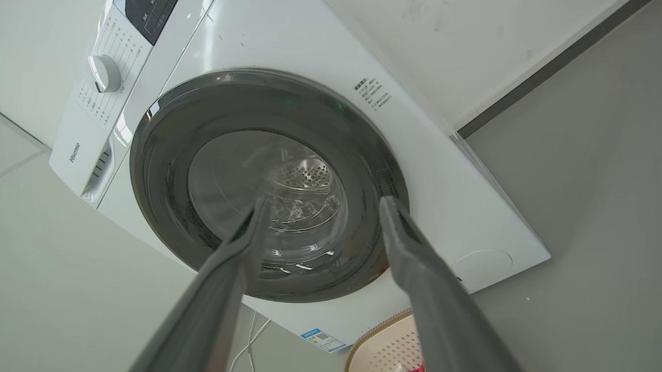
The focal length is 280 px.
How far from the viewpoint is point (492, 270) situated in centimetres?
57.3

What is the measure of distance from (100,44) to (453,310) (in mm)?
568

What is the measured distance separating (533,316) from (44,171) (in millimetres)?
1723

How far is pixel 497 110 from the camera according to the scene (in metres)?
0.98

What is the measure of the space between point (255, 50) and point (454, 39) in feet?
2.44

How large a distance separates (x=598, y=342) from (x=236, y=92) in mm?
671

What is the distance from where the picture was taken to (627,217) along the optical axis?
0.52 metres

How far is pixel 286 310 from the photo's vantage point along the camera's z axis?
0.70 metres

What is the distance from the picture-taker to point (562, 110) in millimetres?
792

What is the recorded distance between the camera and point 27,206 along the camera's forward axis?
986 millimetres

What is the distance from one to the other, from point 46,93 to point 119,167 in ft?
3.08

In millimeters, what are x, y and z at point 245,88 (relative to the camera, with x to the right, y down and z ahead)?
(-113, -128, 367)

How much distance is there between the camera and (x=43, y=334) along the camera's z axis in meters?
0.82

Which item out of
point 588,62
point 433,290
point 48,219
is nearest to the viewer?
point 433,290

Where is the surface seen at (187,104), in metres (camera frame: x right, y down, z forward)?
(-0.205, -0.116, 0.392)

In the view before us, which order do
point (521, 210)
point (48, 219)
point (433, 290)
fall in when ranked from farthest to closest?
point (48, 219) > point (521, 210) > point (433, 290)

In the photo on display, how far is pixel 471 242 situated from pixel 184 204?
0.55m

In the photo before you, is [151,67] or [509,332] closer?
[151,67]

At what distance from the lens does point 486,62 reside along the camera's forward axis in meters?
0.91

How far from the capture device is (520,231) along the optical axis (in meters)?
0.52

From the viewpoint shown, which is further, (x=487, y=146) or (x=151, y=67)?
(x=487, y=146)

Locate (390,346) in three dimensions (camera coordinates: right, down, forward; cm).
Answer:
(12.6, 34.2, 60.0)

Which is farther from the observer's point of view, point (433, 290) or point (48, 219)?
point (48, 219)
